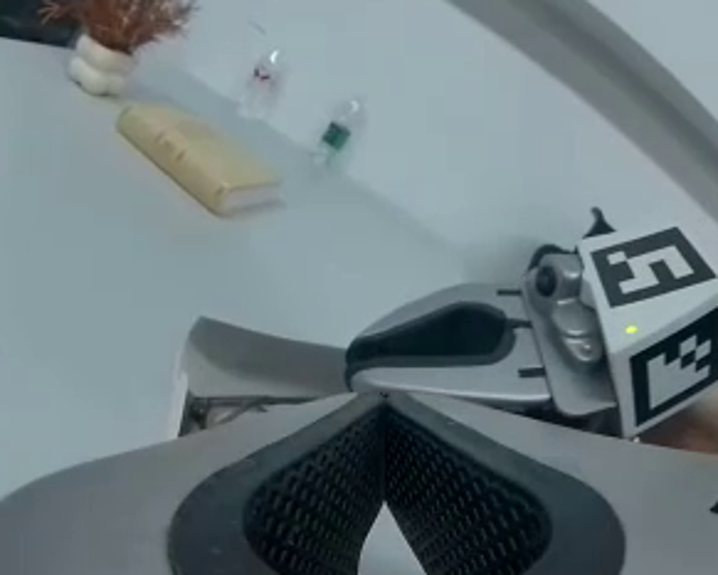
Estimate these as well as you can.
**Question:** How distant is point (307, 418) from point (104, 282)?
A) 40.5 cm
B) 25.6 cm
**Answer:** B

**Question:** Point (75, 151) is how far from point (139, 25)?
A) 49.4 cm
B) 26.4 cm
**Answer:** B

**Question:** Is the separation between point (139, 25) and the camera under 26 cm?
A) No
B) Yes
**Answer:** A

